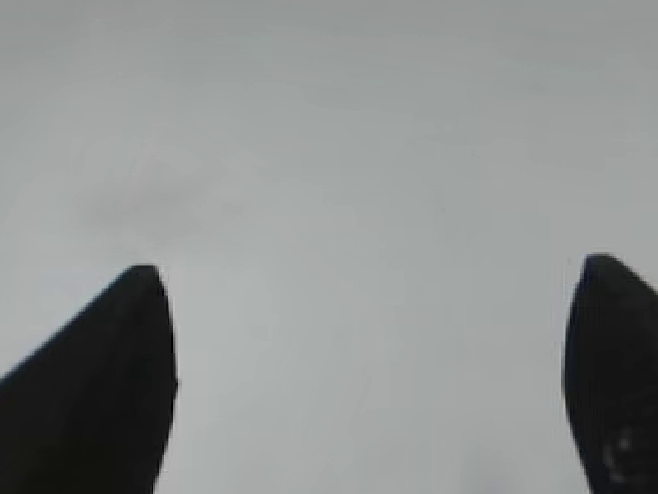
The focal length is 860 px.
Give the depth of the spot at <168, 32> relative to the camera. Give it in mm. Somewhere near 368 millimeters.
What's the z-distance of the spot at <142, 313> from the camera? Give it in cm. That's 10.7 centimeters.
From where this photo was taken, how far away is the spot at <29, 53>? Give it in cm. It's about 36.9 centimeters away.
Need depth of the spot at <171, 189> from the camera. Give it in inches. I'd estimate 13.6 inches.
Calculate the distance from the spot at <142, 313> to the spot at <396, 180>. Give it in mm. approx 240 millimeters
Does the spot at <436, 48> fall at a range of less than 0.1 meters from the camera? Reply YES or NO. NO
